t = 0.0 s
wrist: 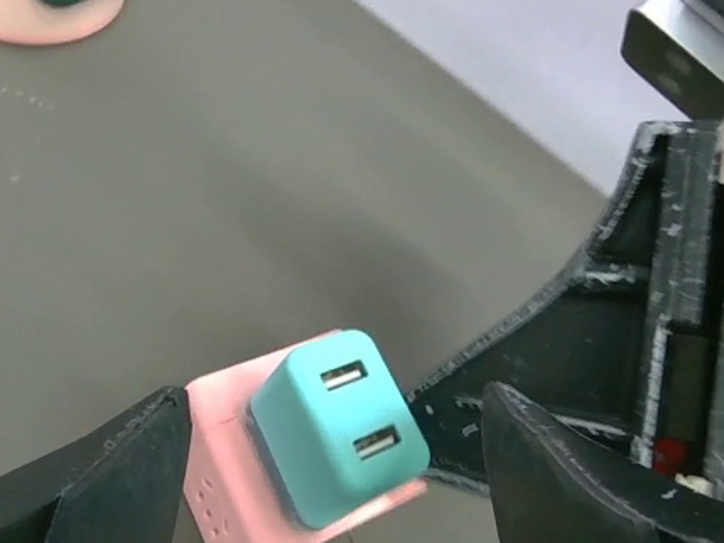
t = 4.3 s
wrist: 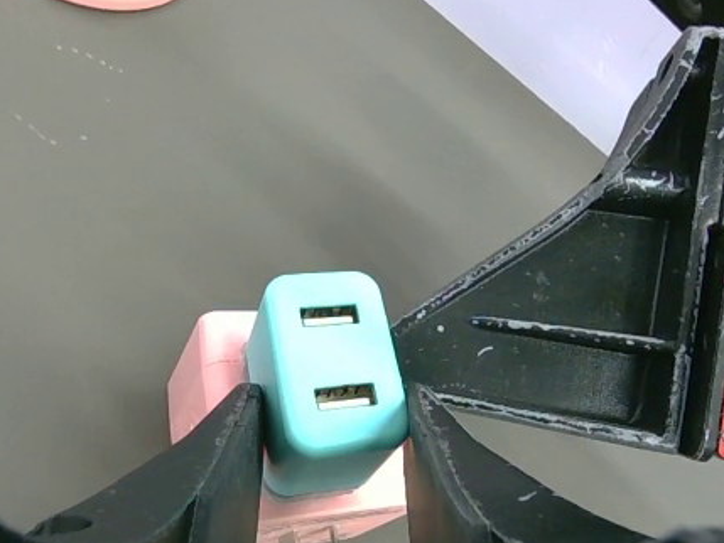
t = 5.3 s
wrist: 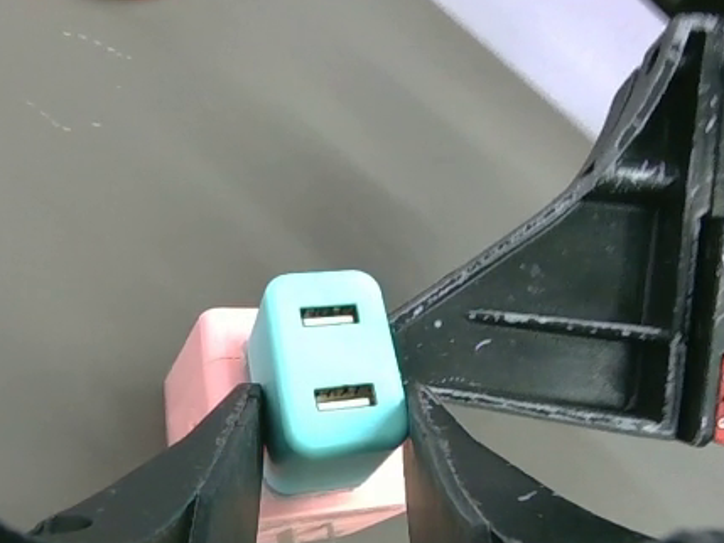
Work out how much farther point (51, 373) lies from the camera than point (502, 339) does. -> 0.035m
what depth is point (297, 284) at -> 0.137m
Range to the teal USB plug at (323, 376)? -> 0.128m
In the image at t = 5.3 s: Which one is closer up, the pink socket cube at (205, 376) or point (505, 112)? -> the pink socket cube at (205, 376)
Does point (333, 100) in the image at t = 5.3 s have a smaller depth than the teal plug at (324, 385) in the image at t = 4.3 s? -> nope
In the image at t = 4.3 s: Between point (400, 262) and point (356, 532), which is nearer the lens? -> point (356, 532)
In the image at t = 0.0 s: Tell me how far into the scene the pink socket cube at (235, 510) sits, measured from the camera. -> 0.185m
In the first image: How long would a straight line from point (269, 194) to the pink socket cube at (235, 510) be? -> 0.165m
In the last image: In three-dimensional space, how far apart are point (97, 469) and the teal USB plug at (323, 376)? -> 0.110m
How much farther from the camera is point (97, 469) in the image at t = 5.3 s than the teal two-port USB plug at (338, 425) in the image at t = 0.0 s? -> 0.028m
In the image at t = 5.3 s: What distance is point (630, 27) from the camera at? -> 0.432m
